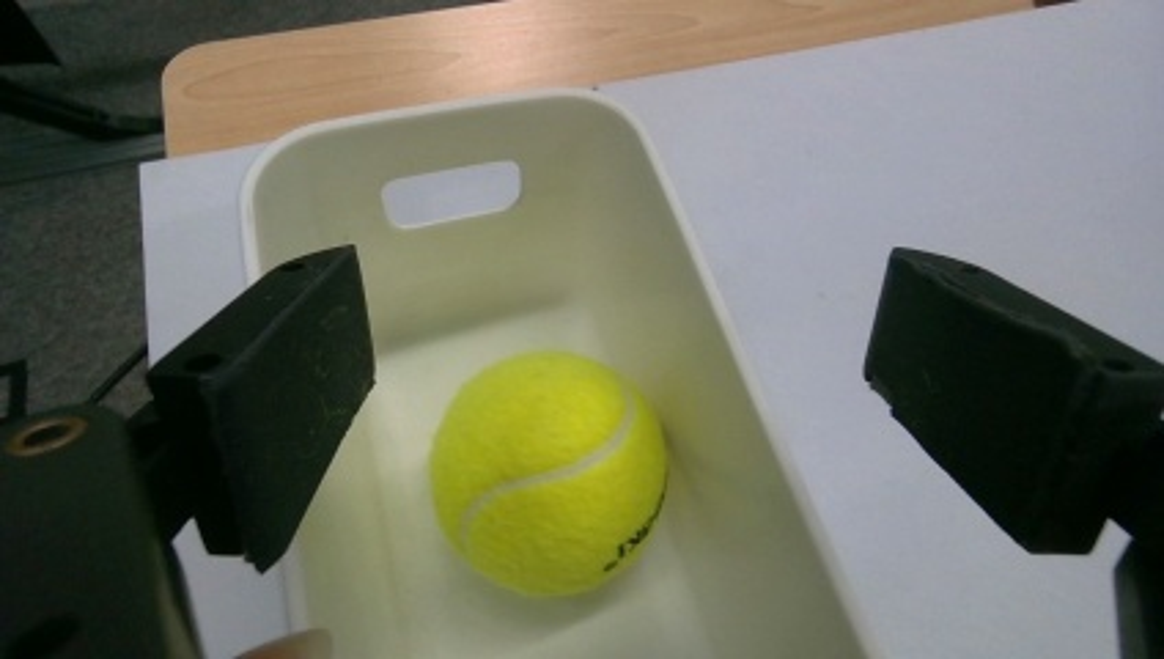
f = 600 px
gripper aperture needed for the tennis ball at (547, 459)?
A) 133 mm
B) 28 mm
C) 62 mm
C

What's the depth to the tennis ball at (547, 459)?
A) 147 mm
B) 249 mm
A

